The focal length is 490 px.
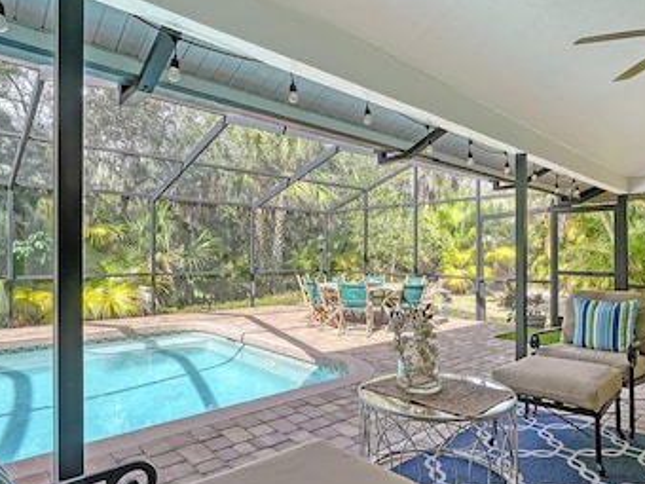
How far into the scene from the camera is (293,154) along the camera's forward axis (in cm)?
1146

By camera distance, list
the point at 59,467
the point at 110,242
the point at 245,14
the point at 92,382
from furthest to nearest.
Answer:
the point at 110,242 > the point at 92,382 > the point at 245,14 > the point at 59,467

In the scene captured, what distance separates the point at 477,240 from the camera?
9111mm

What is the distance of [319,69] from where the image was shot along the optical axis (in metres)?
2.91

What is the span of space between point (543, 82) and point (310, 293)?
17.0 feet

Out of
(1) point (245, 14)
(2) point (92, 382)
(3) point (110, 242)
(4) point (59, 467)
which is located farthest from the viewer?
(3) point (110, 242)

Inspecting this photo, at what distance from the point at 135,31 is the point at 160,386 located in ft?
12.9

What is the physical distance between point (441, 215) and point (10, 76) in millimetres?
7378

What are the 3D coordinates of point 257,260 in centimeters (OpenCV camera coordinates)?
(-133, 42, 1005)

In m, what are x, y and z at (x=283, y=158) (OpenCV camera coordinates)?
(-0.86, -1.88, 11.33)

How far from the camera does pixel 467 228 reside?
9489 millimetres

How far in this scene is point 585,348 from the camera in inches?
148

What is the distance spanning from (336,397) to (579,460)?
6.37 ft

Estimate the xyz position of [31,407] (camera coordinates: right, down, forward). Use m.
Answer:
(-2.92, 1.68, 4.88)

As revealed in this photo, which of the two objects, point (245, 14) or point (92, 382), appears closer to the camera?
point (245, 14)

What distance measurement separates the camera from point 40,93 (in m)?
4.82

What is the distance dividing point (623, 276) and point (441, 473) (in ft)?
18.4

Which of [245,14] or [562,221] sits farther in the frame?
[562,221]

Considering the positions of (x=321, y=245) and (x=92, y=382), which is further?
(x=321, y=245)

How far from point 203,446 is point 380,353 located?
3180 mm

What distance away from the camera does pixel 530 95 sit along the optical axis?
4.30 metres

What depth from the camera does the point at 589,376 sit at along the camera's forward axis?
9.49 feet

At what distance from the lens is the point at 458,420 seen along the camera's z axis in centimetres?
214
